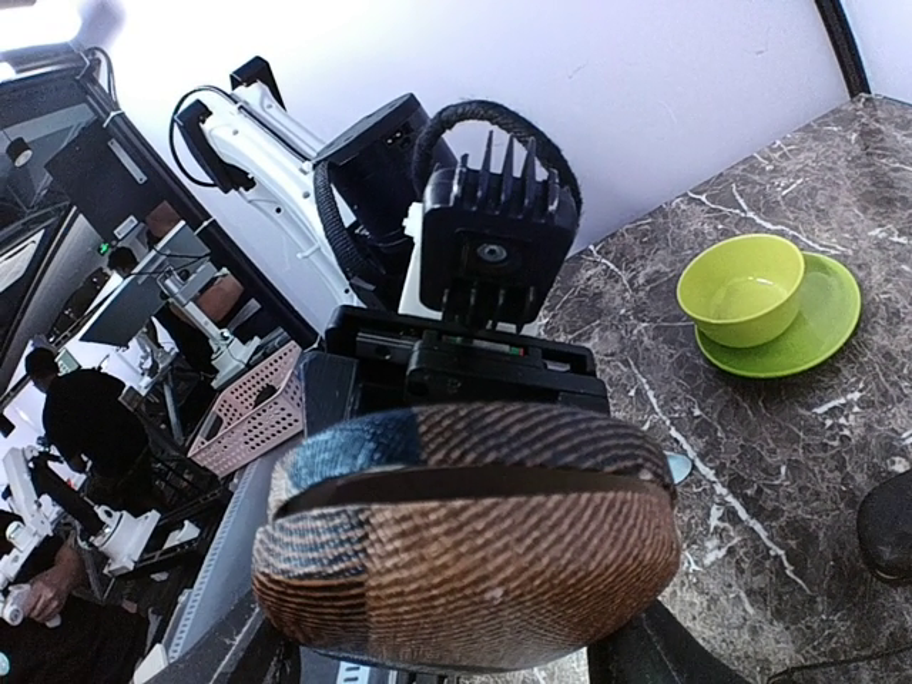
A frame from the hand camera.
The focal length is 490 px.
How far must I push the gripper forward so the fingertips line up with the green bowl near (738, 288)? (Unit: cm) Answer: Approximately 30.3 cm.
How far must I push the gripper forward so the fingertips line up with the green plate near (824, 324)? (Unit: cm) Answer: Approximately 21.9 cm.
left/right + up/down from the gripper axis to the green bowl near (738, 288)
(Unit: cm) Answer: To center the green bowl near (738, 288) on the tool axis, the gripper moves 26.2 cm to the right and 3.2 cm down.
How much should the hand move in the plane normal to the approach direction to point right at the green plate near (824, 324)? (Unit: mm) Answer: Aligning the claw with the green plate near (824, 324) in the tool frame takes 299 mm to the right and 30 mm down.
